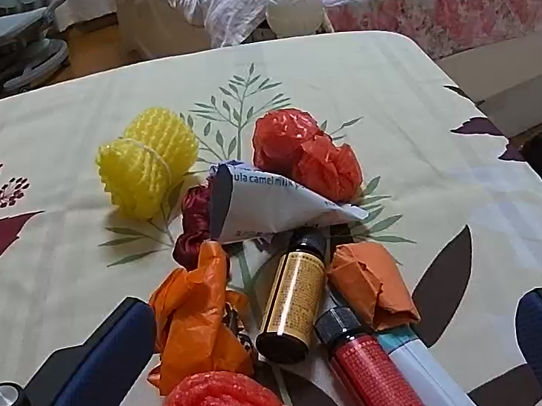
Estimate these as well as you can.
To get the red bottle at (380, 387) out of the picture by the shortest sideways route, do I slide it right or left?
A. right B. left
Answer: A.
Suppose I flip the picture like a mirror. Where does the white tube at (432, 379) land relative to the amber bottle at (294, 298): right or left?
A. left B. right
Answer: A.
Which border of the image, left or right, is nearer to the orange wrapper at (372, 283)?
A. right B. left
Answer: A.
